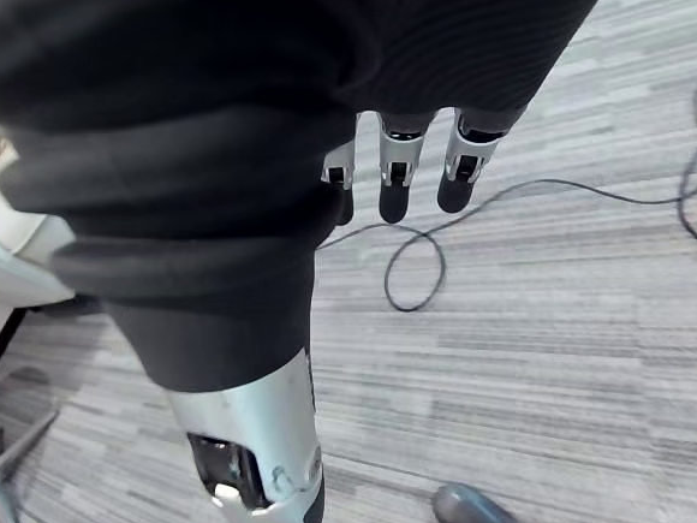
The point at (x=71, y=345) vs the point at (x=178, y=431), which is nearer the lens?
the point at (x=178, y=431)
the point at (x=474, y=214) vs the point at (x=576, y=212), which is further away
the point at (x=474, y=214)
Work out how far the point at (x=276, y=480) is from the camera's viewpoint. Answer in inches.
3.1 in
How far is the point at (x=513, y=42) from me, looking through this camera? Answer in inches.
2.3 in
